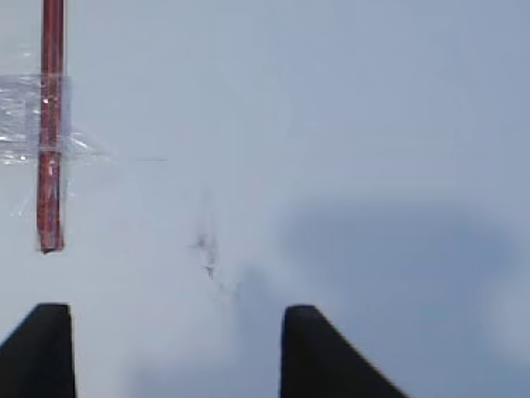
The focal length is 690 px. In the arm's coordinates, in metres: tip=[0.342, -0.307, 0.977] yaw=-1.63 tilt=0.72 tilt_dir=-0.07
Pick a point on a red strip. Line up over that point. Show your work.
Red strip: at (51, 68)
Going straight down, the gripper lands at: (167, 388)
Error right in the image ~ -0.058 m
Error up in the image ~ 0.147 m
Image right, in the arm's axes = (cos(yaw), sin(yaw)) = (cos(-1.63), sin(-1.63)) = (-0.059, -0.998)
Image up, in the arm's axes = (-sin(yaw), cos(yaw)) = (0.998, -0.059)
Move = error right * image right + error up * image up = -0.058 * (-0.059, -0.998) + 0.147 * (0.998, -0.059) = (0.150, 0.049) m
Goal = tip + move = (0.342, -0.307) + (0.150, 0.049) = (0.492, -0.258) m
Length of the move = sqrt(0.150**2 + 0.049**2) = 0.158 m
Lined up before moving (within 0.02 m)? 0.158 >= 0.02, so no
